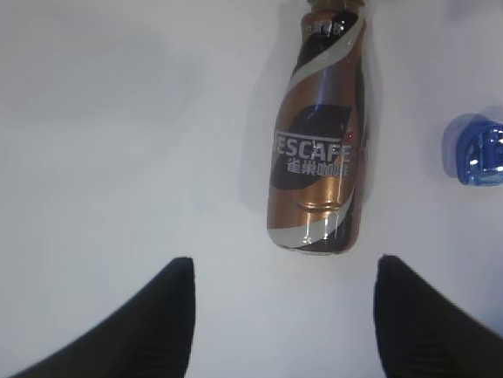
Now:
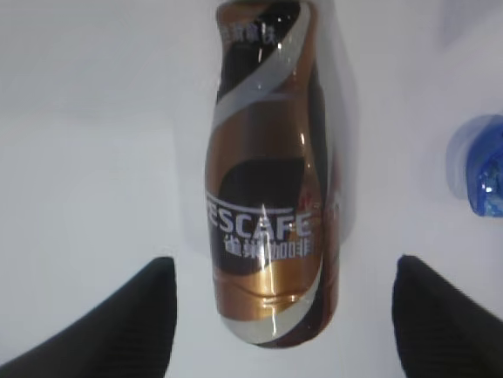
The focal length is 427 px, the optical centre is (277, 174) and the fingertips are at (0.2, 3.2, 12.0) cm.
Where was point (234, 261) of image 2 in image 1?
[292, 180]
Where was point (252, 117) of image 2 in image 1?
[319, 79]
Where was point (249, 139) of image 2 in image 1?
[316, 92]
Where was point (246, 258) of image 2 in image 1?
[302, 174]
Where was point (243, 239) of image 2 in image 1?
[303, 160]
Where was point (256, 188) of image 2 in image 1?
[317, 122]
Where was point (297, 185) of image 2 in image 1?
[345, 125]
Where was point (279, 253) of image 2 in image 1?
[327, 171]
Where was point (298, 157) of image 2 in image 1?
[347, 106]
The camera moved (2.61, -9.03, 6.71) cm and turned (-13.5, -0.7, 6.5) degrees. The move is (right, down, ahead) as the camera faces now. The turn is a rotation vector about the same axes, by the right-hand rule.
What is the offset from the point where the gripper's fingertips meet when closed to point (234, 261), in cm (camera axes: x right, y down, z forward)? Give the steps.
In image 1: (292, 180)
Lens distortion: small
With the camera's turn undone = (292, 180) rotated by (13.5, 0.7, -6.5) degrees = (292, 76)
Shift in y = 76 − 261 = -185 px
Pixels from centre = 76 − 174 = -98 px
Depth = (focal length × move down − pixels from centre × move ahead) ÷ shift = (427 × (-9.03) − (-98) × 6.71) ÷ (-185) = (-3855.81 − (-657.58)) ÷ (-185) = -3198.23 ÷ (-185) = 17.3 cm
Right of the camera = (x − centre x) × depth ÷ focal length = (234 − 277) × 17.3 ÷ 427 = -1.7 cm
Down from the camera = (y − centre y) × depth ÷ focal length = (261 − 174) × 17.3 ÷ 427 = 3.5 cm
From the fingertips = (right, down, depth) − fingertips = (-1.7, 3.5, 17.3) − (0.2, 3.2, 12.0) = (-1.9, 0.3, 5.3) cm
Between the fingers? no
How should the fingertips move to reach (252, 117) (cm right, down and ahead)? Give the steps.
In image 1: (319, 79)
Lens distortion: small
With the camera's turn undone = (319, 79) rotated by (13.5, 0.7, -6.5) degrees = (310, -40)
Shift in y = -40 − 117 = -157 px
Pixels from centre = -40 − 174 = -214 px
Depth = (focal length × move down − pixels from centre × move ahead) ÷ shift = (427 × (-9.03) − (-214) × 6.71) ÷ (-157) = (-3855.81 − (-1435.94)) ÷ (-157) = -2419.87 ÷ (-157) = 15.4 cm
Right of the camera = (x − centre x) × depth ÷ focal length = (252 − 277) × 15.4 ÷ 427 = -0.9 cm
Down from the camera = (y − centre y) × depth ÷ focal length = (117 − 174) × 15.4 ÷ 427 = -2.1 cm
From the fingertips = (right, down, depth) − fingertips = (-0.9, -2.1, 15.4) − (0.2, 3.2, 12.0) = (-1.1, -5.3, 3.4) cm
Between the fingers? no
